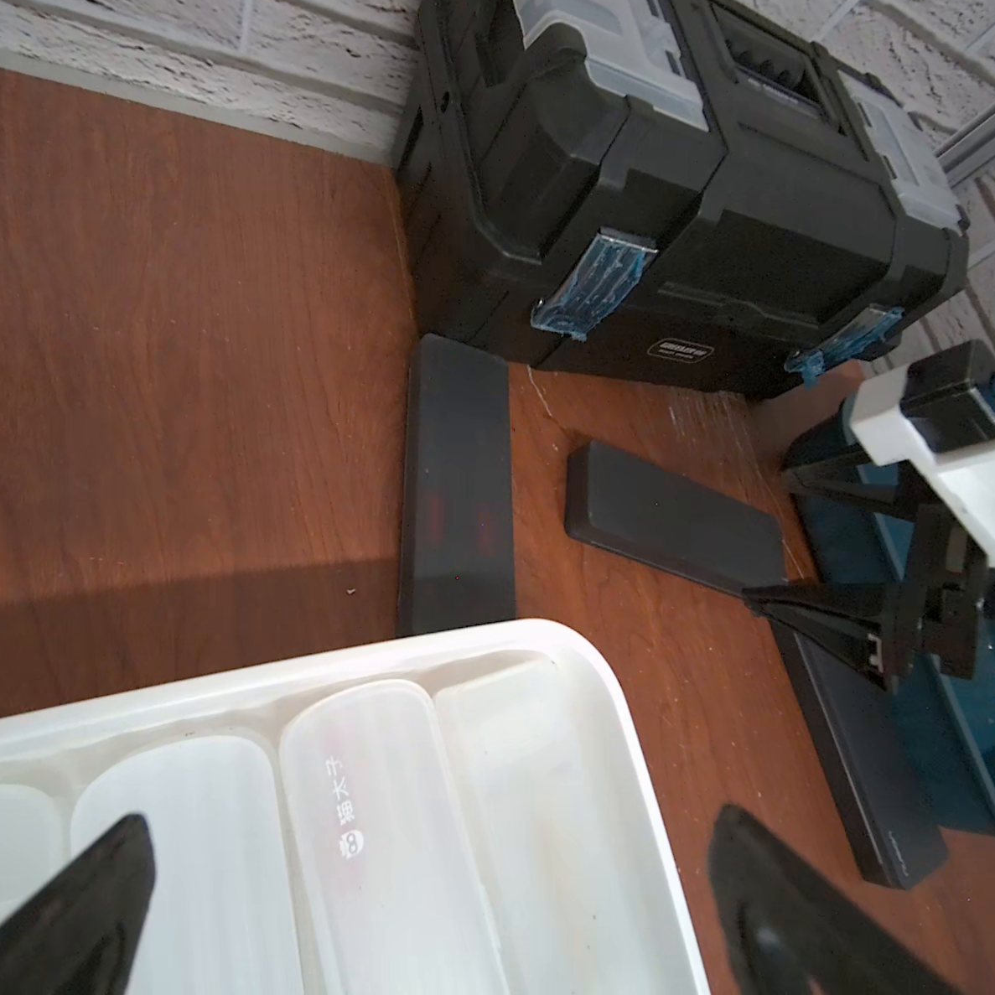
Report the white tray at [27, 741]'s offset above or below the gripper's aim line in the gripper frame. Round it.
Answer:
down by 7 cm
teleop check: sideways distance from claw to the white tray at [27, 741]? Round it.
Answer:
left by 14 cm
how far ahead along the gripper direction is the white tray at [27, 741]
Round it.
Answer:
about 8 cm
